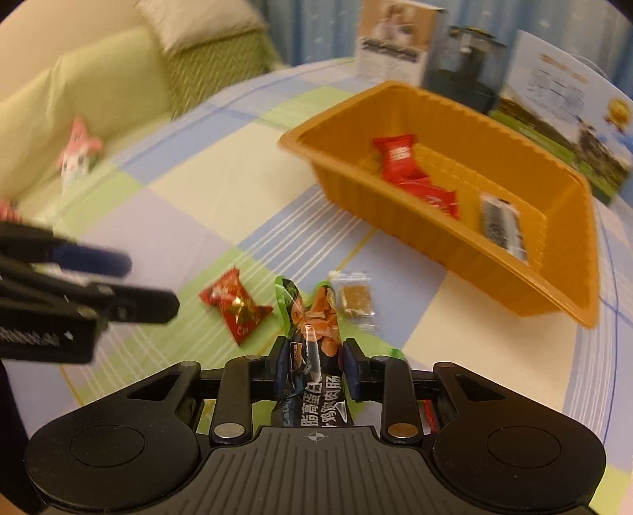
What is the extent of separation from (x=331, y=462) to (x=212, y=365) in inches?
5.75

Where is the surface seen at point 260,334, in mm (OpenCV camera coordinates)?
(-36, 39, 190)

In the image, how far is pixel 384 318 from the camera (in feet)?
0.657

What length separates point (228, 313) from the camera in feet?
0.598

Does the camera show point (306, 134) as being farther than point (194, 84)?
No

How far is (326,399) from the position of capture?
0.401 ft

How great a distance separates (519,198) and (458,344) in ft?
0.715

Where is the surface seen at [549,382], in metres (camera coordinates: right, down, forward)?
(0.184, 0.085, 0.168)

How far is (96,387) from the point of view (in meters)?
0.156

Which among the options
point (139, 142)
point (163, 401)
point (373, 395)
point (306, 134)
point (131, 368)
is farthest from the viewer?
point (139, 142)

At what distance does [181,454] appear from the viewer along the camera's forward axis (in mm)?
47

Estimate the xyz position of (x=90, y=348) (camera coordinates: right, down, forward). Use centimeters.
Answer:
(-8.1, 2.7, 8.1)

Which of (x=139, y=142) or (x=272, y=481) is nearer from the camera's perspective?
(x=272, y=481)

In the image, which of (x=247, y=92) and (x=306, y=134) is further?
(x=247, y=92)

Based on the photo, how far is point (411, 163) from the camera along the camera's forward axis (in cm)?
26.3

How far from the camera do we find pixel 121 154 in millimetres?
320

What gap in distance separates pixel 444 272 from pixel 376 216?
0.072m

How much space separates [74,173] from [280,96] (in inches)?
35.79

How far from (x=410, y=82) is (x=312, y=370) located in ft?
1.729

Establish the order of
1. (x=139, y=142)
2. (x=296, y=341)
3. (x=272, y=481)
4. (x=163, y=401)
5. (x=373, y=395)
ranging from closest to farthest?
(x=272, y=481) → (x=163, y=401) → (x=373, y=395) → (x=296, y=341) → (x=139, y=142)

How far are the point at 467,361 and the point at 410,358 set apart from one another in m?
0.043

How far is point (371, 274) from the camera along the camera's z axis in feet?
0.726

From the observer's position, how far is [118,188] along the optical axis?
0.276m
